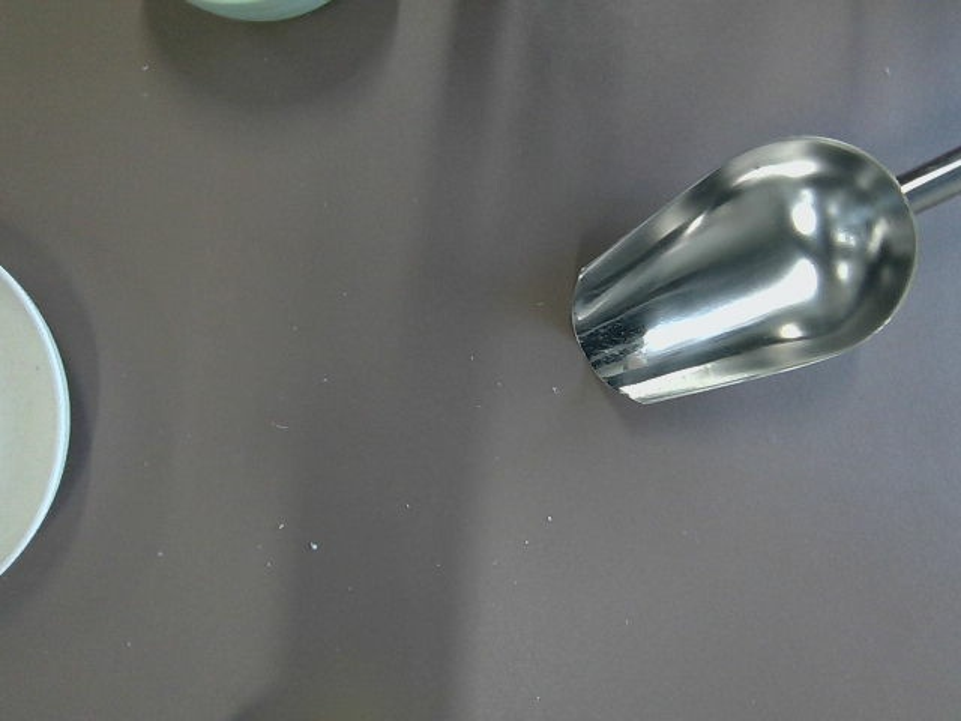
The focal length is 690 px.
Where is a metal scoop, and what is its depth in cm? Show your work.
Location: (753, 271)
Opposite edges: (743, 154), (801, 365)
Span in the image = sqrt((801 - 743)^2 + (365 - 154)^2) = 219 px
Real span ≈ 9.8 cm
Depth = focal length * real span / span in the image = 690 * 9.8 / 219 = 30.9 cm
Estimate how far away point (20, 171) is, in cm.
36.3
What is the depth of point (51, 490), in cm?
34.4
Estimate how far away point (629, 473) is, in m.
0.336
